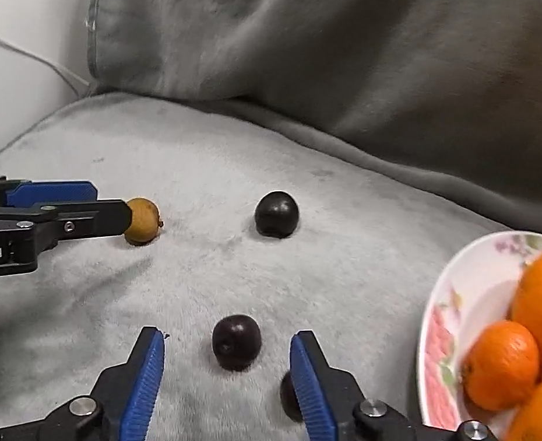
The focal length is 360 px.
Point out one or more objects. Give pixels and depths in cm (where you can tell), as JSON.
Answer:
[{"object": "dark plum", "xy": [235, 342], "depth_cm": 15.4}, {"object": "flowered plate", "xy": [443, 300], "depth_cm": 15.4}, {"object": "cable", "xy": [5, 44]}]

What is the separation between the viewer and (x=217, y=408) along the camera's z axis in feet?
0.48

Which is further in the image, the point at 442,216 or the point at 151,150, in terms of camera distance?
the point at 151,150

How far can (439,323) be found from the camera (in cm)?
14.7

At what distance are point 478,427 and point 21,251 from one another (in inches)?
6.26

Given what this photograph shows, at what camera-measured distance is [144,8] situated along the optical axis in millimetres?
313

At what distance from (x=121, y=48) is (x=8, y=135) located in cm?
17.2

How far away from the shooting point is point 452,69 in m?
0.20

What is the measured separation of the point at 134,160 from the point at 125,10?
7.25 inches

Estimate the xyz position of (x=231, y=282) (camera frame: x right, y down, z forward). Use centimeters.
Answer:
(-2.2, 3.5, 19.7)

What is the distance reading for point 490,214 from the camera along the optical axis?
0.787 ft

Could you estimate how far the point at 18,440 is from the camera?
0.06 metres

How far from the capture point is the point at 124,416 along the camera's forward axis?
0.07m

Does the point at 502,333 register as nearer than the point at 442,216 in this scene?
Yes

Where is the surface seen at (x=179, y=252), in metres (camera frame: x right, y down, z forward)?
(-0.056, 0.019, 0.214)

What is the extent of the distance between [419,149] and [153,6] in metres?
0.29

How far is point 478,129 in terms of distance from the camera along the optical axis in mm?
213

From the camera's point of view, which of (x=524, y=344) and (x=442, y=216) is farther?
(x=442, y=216)
